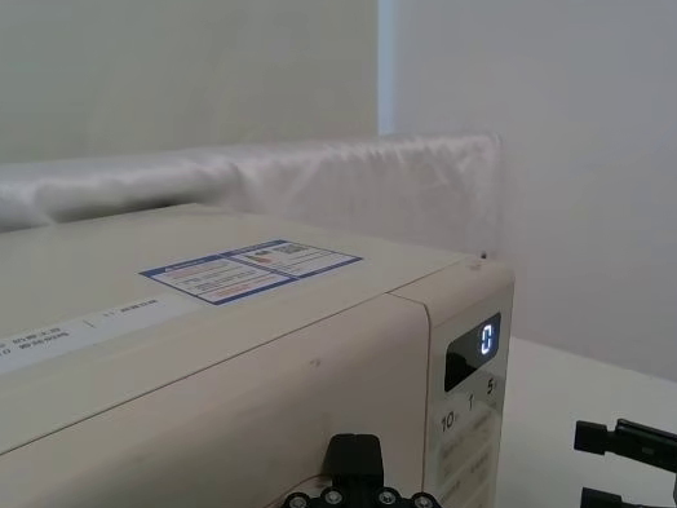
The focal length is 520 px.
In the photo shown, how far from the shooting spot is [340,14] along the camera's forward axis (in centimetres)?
77.6

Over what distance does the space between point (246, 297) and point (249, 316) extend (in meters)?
0.020

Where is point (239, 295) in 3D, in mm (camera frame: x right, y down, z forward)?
(-41, 17, 211)

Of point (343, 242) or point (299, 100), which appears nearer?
point (343, 242)

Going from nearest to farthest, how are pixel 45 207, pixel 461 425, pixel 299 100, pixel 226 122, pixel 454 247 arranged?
pixel 461 425 < pixel 45 207 < pixel 226 122 < pixel 299 100 < pixel 454 247

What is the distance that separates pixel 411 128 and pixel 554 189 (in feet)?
0.879

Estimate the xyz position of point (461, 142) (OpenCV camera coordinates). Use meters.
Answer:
(0.189, -0.171, 0.797)

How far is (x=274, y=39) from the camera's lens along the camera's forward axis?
0.681m

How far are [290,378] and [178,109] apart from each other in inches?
19.46

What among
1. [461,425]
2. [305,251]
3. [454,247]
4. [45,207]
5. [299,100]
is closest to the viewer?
[461,425]

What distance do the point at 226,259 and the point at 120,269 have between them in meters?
0.052

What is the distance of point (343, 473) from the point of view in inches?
6.06

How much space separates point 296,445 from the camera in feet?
0.531

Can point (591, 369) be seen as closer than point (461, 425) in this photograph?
No

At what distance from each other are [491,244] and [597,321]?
20.8 centimetres

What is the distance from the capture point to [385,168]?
66.4cm

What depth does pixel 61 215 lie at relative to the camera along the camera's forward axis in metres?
0.366

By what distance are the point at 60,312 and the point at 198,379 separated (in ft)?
0.253

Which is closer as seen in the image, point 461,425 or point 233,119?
point 461,425

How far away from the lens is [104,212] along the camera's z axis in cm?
39.1

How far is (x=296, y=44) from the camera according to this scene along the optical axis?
71.3cm

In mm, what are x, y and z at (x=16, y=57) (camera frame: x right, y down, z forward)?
(-283, -173, 443)

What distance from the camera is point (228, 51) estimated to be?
2.046 feet
